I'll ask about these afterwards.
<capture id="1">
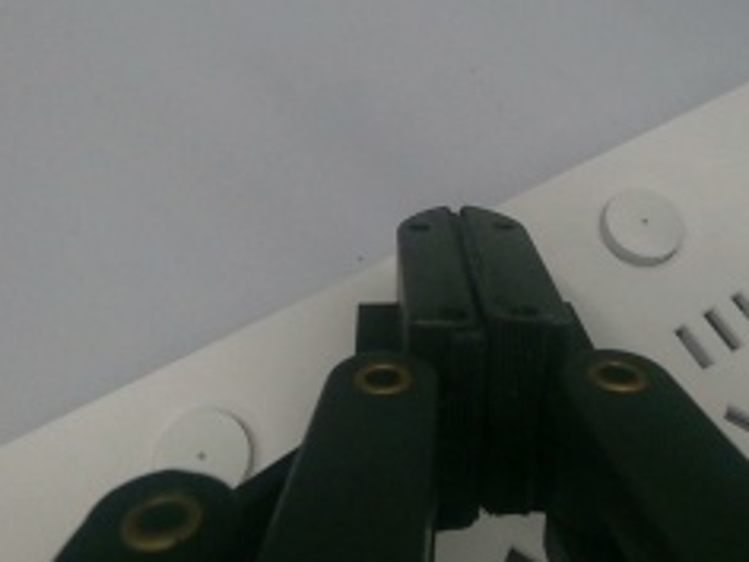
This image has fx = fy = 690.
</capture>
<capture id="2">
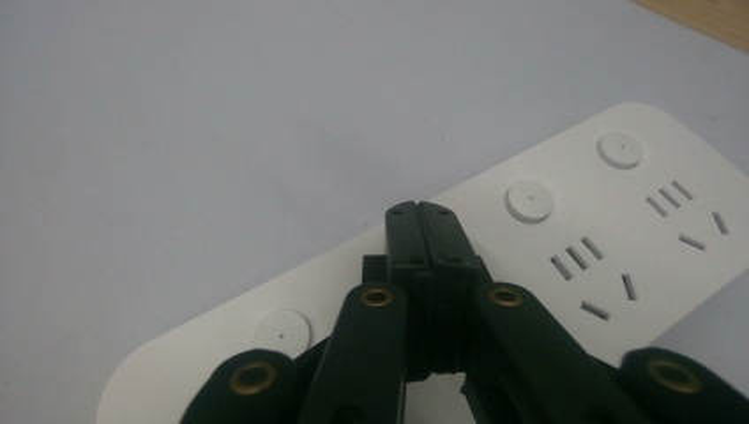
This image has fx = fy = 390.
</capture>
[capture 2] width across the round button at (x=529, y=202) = 1.5 centimeters
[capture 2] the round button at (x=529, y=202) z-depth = 12.0 centimeters
